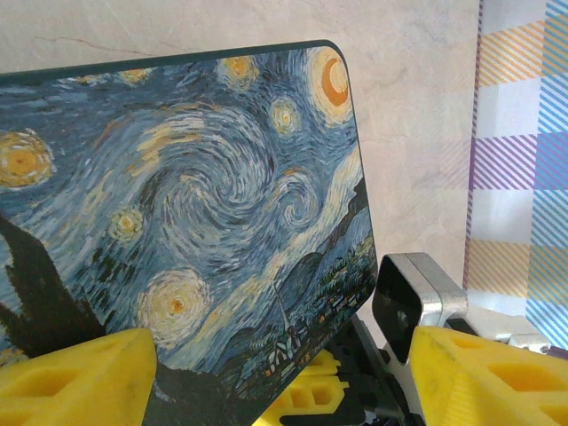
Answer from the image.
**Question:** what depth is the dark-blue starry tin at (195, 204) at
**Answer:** About 0.103 metres

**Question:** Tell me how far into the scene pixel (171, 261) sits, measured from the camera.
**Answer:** About 0.098 metres

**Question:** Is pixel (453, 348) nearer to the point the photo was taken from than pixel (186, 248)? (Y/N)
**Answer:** Y

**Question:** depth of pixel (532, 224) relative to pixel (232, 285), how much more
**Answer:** About 0.436 metres

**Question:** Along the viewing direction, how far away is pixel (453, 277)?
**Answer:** About 0.514 metres

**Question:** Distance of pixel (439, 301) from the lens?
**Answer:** About 0.146 metres

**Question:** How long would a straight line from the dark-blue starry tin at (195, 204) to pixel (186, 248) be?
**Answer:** About 0.013 metres

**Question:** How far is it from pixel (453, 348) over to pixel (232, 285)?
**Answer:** About 0.066 metres

